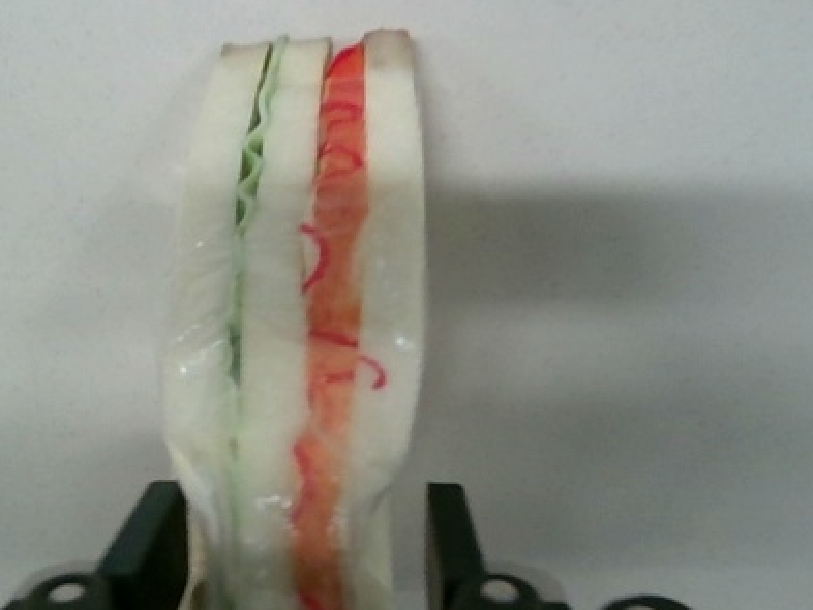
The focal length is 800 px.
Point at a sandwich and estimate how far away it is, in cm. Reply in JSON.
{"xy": [303, 418], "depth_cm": 14.0}
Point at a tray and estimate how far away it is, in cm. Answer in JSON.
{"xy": [696, 5], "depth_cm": 19.0}
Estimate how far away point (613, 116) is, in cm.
19.7
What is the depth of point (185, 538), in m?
0.15
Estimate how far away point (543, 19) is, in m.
0.19
